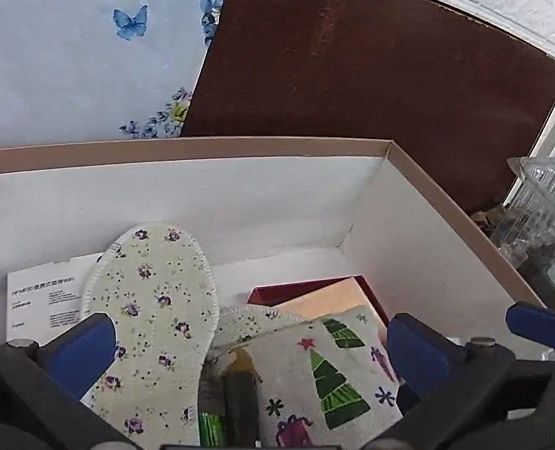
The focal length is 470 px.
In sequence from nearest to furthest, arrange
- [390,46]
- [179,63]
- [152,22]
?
[152,22]
[179,63]
[390,46]

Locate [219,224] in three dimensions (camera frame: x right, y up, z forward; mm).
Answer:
(-41, 1, 331)

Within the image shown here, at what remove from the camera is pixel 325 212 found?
0.382 meters

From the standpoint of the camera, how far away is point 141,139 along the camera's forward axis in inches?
10.34

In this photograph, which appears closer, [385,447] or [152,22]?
[385,447]

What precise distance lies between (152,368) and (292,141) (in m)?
0.175

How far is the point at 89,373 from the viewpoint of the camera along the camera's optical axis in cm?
11.6

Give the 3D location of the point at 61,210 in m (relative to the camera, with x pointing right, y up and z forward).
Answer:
(-0.126, 0.007, 0.252)

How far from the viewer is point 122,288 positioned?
25.4 centimetres

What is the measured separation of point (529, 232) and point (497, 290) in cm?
20.4

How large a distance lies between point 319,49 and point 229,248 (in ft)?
0.531

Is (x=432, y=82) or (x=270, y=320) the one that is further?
(x=432, y=82)

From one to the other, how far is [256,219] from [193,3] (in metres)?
0.169

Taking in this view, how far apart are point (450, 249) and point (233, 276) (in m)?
0.166

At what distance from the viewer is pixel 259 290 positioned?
334mm

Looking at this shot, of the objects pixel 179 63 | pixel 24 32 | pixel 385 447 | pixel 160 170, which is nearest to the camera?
pixel 385 447

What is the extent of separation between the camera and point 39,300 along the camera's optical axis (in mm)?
243

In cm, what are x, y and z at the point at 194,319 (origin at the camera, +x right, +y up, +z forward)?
(-4.5, -5.3, 25.2)

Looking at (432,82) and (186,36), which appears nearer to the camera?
(186,36)

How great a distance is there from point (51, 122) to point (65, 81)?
0.082ft

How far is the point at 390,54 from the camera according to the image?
32.9 cm

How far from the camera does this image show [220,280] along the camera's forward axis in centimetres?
35.2

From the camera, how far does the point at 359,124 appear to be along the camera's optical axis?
36.0cm
